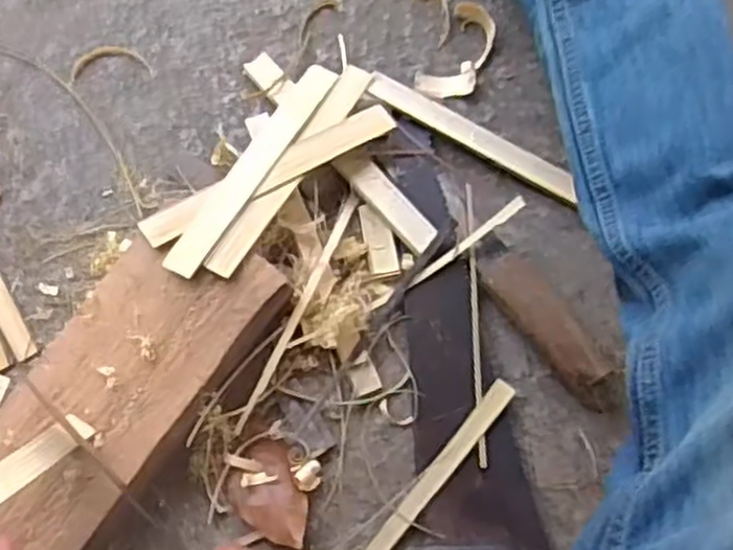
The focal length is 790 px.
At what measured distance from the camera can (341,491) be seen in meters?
0.618

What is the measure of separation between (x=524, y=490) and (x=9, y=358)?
1.375 ft

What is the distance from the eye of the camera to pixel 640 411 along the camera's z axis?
1.598ft

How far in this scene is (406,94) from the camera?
2.260ft

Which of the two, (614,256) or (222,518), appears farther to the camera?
(222,518)

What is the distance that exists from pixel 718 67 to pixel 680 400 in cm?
21.2

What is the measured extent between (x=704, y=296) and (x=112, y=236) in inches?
16.86

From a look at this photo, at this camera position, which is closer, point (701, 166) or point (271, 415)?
point (701, 166)

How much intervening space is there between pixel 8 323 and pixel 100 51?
25.7cm

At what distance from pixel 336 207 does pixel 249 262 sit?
0.111 metres

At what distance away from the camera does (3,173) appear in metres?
0.647

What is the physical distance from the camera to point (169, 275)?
0.581 metres

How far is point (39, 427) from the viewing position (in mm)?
554

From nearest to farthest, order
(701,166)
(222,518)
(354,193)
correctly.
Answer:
1. (701,166)
2. (222,518)
3. (354,193)

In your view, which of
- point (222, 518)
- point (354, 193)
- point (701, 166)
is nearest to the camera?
point (701, 166)

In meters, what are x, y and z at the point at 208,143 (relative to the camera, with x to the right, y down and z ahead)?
(-0.137, -0.113, 0.675)

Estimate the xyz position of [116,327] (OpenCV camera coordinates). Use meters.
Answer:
(-0.187, 0.040, 0.571)

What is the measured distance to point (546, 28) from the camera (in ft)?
2.075

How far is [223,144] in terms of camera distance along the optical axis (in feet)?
2.166

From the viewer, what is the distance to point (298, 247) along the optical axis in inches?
25.41

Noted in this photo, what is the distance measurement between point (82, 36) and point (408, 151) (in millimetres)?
309

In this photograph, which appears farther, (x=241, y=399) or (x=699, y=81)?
(x=241, y=399)

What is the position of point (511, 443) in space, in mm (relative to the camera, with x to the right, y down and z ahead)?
(108, 131, 637)
